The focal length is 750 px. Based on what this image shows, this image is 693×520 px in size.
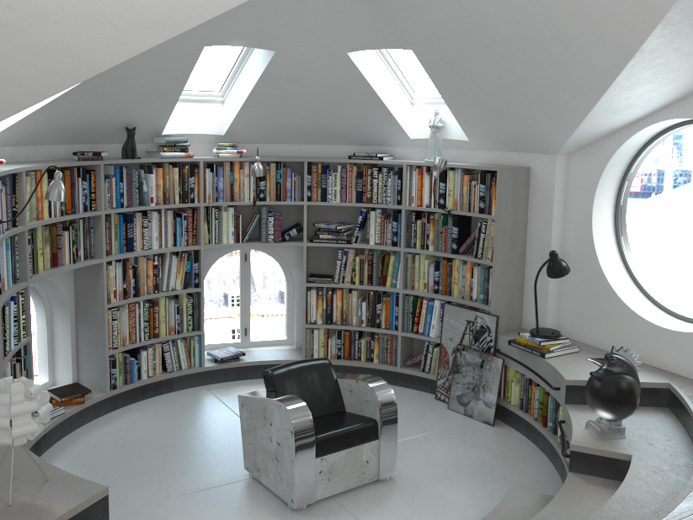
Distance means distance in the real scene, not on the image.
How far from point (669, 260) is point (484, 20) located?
21.6m

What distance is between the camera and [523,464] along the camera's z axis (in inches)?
211

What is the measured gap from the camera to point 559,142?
18.3 ft

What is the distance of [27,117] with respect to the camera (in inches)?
196

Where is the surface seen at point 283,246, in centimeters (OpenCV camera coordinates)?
(-61, -14, 718)

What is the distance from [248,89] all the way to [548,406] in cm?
346

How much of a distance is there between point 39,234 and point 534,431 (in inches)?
154

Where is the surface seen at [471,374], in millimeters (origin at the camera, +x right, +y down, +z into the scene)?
(1030, 947, 6207)

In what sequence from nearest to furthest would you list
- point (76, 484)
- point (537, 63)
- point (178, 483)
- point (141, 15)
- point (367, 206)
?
1. point (141, 15)
2. point (76, 484)
3. point (537, 63)
4. point (178, 483)
5. point (367, 206)

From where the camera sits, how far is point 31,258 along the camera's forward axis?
5.22 m

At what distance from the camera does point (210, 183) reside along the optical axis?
6509 millimetres

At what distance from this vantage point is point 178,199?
252 inches

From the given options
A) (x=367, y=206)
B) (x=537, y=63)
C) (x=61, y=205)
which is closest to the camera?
(x=537, y=63)

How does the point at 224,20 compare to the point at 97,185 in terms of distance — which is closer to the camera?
the point at 224,20

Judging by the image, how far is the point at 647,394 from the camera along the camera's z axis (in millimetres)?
5077

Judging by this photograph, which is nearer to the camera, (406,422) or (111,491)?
(111,491)

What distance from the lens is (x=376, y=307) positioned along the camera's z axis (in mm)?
6876

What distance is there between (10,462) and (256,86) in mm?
3492

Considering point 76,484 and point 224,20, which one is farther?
point 224,20

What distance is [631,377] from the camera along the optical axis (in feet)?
14.8

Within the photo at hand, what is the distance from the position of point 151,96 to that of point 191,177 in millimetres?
892

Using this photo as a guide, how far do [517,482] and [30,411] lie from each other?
10.6 feet

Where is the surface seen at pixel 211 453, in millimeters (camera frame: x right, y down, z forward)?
(-971, 1396, 5456)
